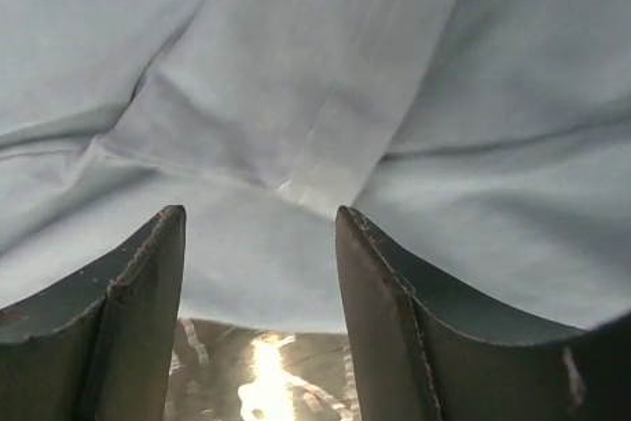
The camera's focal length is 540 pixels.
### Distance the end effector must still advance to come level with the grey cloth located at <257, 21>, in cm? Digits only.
7.9

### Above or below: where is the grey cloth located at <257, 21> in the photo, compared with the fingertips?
above

